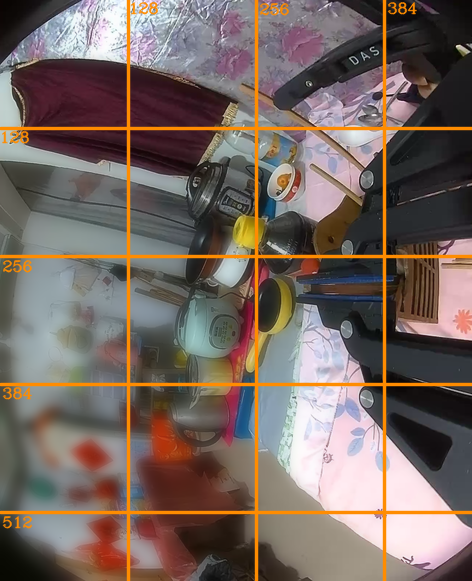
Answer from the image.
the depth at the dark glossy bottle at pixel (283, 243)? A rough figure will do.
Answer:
0.23 m.
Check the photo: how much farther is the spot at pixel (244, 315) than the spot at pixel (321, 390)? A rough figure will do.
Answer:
0.39 m.
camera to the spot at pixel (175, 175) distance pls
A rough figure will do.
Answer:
0.87 m.
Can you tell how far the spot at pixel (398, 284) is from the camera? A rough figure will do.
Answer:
0.19 m.
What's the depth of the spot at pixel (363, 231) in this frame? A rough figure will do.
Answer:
0.07 m.
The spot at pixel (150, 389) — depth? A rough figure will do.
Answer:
1.65 m.
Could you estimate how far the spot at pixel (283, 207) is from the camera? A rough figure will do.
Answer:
0.67 m.
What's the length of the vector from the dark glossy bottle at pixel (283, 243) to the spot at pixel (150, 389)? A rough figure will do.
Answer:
1.89 m.
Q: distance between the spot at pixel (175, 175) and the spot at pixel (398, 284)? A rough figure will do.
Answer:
0.97 m.
